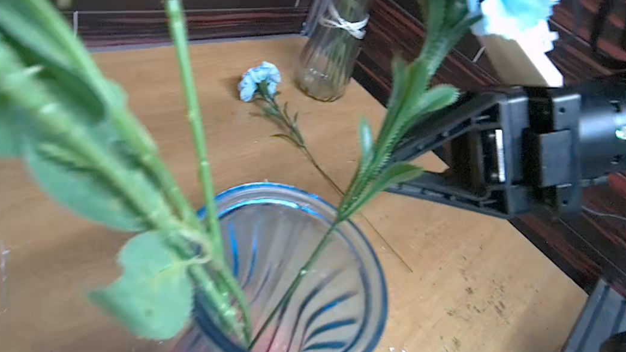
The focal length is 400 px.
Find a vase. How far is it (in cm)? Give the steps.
Pixel: (329, 53)
Endpoints: (316, 17), (362, 36)
Apparent span = √((362 − 316)² + (36 − 17)²) = 50 px
Physical span ≈ 8.4 cm
Depth = focal length × physical span / apparent span = 400 × 8.4 / 50 = 67.2 cm
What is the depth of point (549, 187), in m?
0.218
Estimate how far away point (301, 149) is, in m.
0.620
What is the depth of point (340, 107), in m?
0.745
